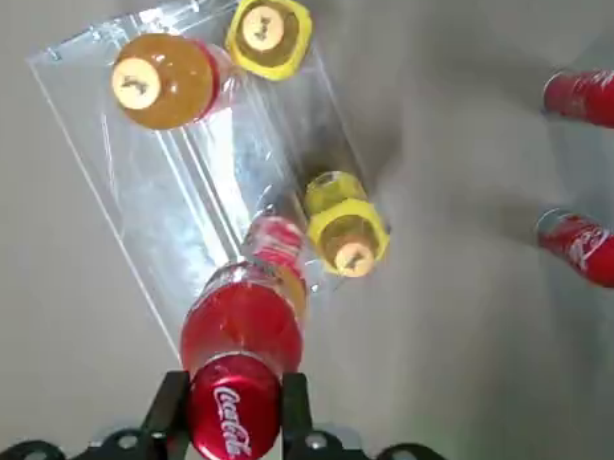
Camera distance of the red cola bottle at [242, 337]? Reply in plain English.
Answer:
It's 161 mm away.
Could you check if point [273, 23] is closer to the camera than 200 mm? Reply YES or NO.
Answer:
NO
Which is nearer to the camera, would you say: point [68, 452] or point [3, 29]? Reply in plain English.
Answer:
The nearer one is point [3, 29].
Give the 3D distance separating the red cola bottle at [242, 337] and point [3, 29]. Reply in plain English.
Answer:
It's about 571 mm.
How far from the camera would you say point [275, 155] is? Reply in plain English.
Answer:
594 mm.
